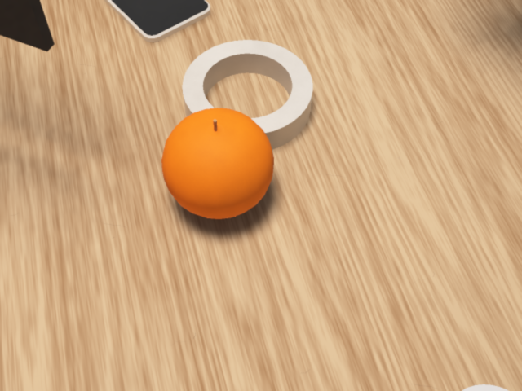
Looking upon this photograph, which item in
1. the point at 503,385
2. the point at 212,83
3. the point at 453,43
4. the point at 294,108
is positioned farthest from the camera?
the point at 453,43

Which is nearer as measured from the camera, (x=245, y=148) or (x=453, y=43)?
(x=245, y=148)

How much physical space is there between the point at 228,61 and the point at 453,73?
0.206m

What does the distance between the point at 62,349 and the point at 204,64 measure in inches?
10.44

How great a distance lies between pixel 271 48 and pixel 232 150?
165mm

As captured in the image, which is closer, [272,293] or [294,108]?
[272,293]

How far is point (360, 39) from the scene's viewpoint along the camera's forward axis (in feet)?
2.032

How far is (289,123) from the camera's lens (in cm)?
52.8

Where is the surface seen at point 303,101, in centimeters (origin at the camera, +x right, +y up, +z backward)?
(3.5, 7.8, -54.1)

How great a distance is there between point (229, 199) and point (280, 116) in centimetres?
10.9

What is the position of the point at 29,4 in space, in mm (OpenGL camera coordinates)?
(-138, 114, -388)

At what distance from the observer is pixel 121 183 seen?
0.521 m

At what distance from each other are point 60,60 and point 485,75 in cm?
39.1

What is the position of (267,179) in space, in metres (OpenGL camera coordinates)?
(0.005, 0.012, -0.471)

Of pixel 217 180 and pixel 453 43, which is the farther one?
pixel 453 43

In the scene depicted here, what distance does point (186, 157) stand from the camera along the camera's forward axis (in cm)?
45.0

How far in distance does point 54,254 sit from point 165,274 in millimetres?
86

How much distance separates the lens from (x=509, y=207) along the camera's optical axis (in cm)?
51.2

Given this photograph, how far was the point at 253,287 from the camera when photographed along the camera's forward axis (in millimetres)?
470

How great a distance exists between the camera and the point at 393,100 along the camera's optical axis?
1.887 feet

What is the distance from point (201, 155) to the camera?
447 mm

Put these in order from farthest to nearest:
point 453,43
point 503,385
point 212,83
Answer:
1. point 453,43
2. point 212,83
3. point 503,385

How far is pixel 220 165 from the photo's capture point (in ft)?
1.460
